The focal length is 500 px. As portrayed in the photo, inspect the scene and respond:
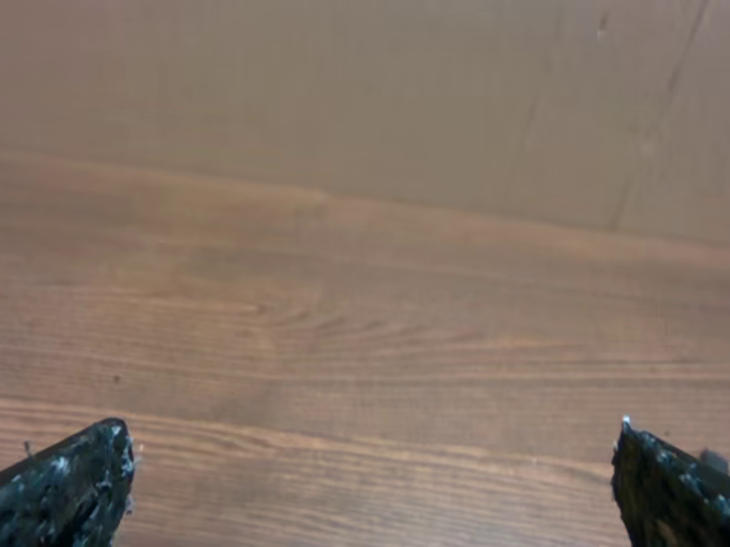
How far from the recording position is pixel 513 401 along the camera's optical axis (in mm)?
343

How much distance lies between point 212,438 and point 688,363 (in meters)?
0.377

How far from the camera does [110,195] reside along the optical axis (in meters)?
0.544

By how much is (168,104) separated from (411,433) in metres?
0.479

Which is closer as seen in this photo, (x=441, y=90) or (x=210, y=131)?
(x=441, y=90)

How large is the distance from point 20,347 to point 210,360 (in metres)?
0.125

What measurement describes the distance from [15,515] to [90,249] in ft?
1.414

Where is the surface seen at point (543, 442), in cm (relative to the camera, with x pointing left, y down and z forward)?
(-11.6, 11.0, 31.5)

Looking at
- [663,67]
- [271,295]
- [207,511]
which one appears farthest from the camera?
[663,67]

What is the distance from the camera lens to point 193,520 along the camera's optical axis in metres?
0.248

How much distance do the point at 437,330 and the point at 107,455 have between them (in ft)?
1.098

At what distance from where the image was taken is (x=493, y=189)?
2.006ft

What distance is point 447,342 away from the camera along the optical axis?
39.1 centimetres

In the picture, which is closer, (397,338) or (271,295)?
(397,338)

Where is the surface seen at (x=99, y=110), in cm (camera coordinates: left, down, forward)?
(31.2, -19.3, 59.0)

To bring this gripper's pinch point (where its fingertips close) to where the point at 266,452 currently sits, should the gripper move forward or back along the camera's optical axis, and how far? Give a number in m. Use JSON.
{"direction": "forward", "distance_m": 0.191}

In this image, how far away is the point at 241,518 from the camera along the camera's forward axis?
251mm

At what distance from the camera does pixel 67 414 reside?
0.967 feet

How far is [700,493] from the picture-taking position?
6.8 centimetres

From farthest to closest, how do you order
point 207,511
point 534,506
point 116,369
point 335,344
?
point 335,344, point 116,369, point 534,506, point 207,511

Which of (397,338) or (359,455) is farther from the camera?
(397,338)

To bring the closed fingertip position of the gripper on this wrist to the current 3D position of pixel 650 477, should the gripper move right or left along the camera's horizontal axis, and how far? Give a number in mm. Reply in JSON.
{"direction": "right", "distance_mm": 45}

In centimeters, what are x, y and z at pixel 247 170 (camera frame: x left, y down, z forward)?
(14.5, -12.7, 61.7)

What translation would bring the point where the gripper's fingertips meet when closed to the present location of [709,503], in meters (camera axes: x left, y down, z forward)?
(-0.046, -0.002, -0.029)

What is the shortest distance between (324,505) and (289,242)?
0.289 metres

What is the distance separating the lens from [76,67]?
56.6 cm

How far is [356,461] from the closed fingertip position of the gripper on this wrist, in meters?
0.207
